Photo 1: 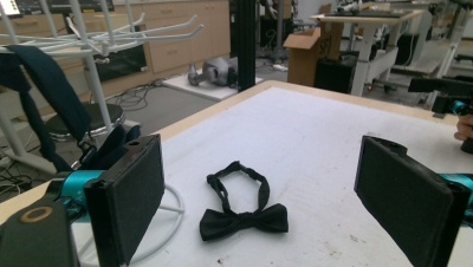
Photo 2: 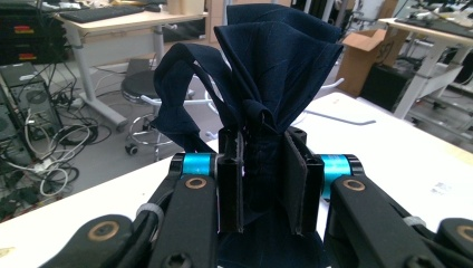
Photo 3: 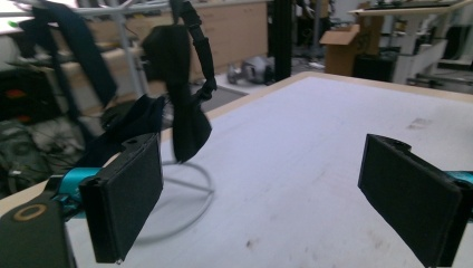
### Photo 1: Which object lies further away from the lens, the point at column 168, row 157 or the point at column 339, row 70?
The point at column 339, row 70.

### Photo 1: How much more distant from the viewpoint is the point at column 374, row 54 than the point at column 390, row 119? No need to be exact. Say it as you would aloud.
Six feet.

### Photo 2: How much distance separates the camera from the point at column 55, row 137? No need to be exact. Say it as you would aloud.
Four feet.

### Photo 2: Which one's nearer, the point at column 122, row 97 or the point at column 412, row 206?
The point at column 412, row 206.

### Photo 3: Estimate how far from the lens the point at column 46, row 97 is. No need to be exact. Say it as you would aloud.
Seven feet.

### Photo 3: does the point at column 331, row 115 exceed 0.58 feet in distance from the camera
Yes.

